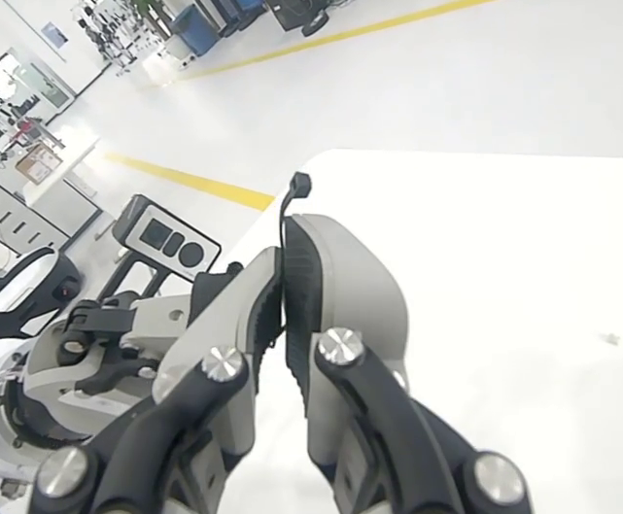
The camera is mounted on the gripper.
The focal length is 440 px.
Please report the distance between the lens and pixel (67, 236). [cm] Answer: 335.4cm.
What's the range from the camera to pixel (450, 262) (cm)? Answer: 45.2cm.
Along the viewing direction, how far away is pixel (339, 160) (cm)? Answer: 70.0cm.
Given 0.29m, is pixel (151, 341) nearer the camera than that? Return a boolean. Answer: True
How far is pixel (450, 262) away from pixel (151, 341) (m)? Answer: 0.344m.
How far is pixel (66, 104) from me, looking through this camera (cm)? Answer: 552.1cm.
